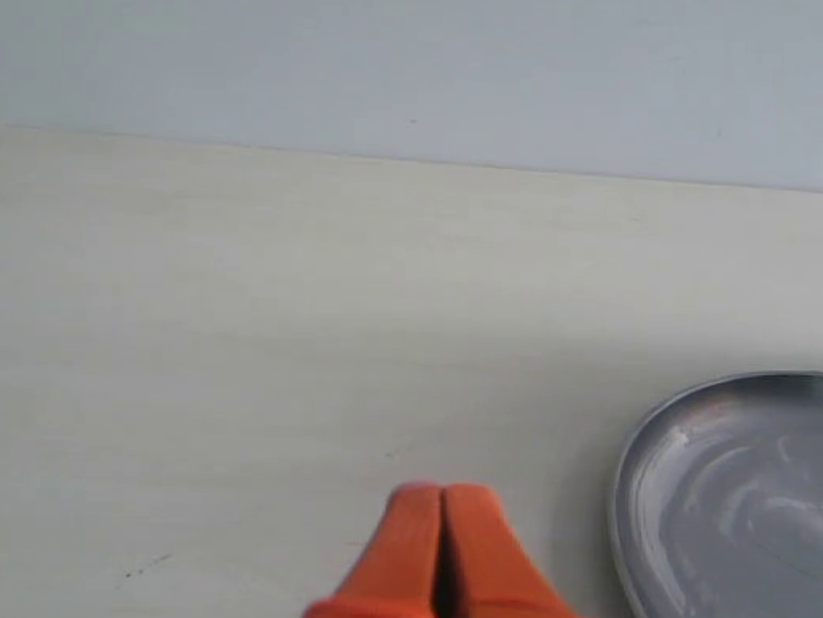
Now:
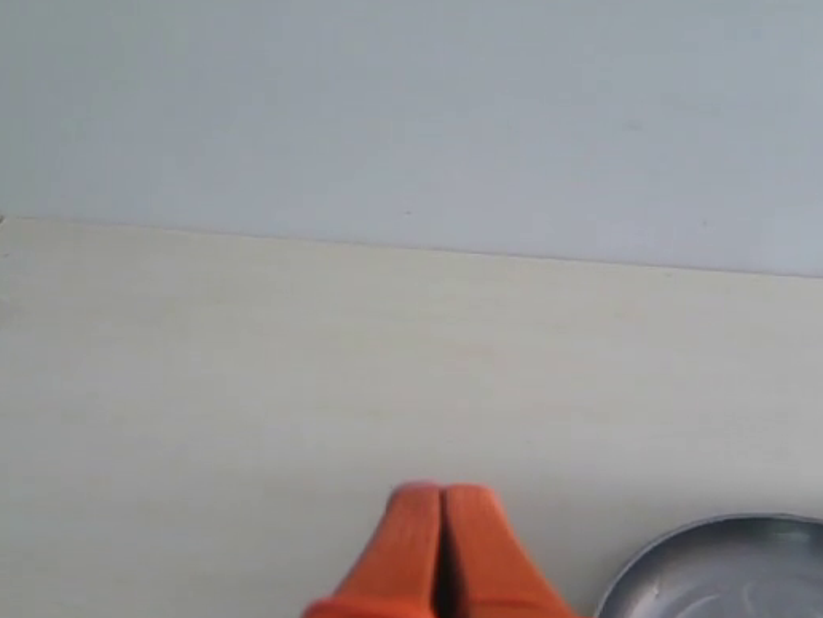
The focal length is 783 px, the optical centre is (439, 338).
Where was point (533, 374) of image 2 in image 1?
[545, 265]
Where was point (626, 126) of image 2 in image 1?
[637, 25]
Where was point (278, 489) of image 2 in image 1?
[279, 351]
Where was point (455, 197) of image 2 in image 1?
[461, 105]
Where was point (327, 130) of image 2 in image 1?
[331, 28]
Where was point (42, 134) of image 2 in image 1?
[37, 33]
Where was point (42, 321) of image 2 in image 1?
[31, 209]
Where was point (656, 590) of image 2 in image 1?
[685, 438]
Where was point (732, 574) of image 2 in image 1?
[765, 427]
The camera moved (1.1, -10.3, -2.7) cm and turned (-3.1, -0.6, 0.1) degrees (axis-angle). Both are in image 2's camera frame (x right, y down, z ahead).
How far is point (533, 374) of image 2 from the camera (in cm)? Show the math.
Same point in image 1: (545, 265)
Lens distortion: small
Corrected for the turn = (545, 265) rotated by (3.1, 0.6, -0.1) degrees = (554, 222)
Parallax in y = 222 − 374 = -152 px
Pixels from centre = 222 − 338 = -116 px
Depth = (focal length × move down − pixels from centre × move ahead) / parallax = (783 × (-10.3) − (-116) × (-2.7)) / (-152) = (-8064.9 − 313.2) / (-152) = -8378.1 / (-152) = 55.1 cm
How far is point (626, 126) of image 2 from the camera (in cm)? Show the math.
Same point in image 1: (637, 25)
Lens distortion: small
Corrected for the turn = (637, 25) rotated by (3.1, 0.6, -0.1) degrees = (650, -27)
Parallax in y = -27 − 126 = -153 px
Pixels from centre = -27 − 338 = -365 px
Depth = (focal length × move down − pixels from centre × move ahead) / parallax = (783 × (-10.3) − (-365) × (-2.7)) / (-153) = (-8064.9 − 985.5) / (-153) = -9050.4 / (-153) = 59.2 cm
